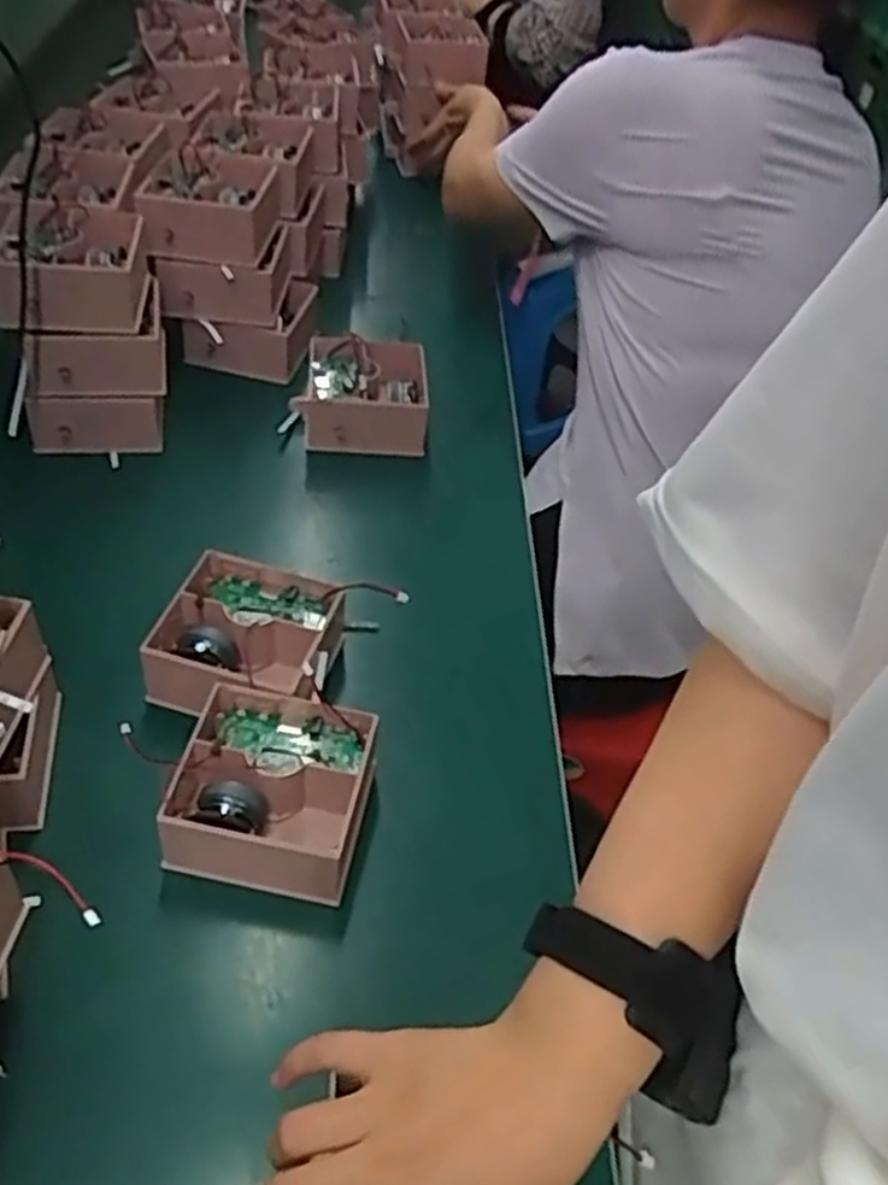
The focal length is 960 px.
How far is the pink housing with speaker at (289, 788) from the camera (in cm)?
55.2
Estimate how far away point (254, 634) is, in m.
0.599
